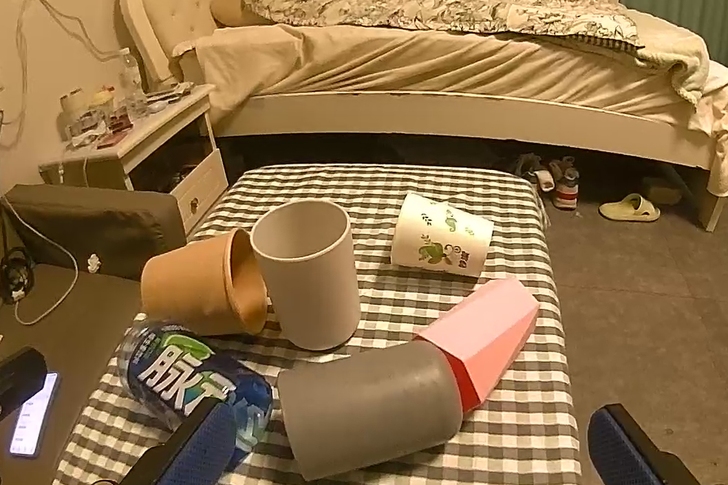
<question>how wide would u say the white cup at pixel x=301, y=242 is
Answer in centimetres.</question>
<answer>~6.4 centimeters.</answer>
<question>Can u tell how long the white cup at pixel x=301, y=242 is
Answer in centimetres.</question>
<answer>~11.5 centimeters.</answer>
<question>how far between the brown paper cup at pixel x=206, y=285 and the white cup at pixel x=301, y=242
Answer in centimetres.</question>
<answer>~8.1 centimeters.</answer>
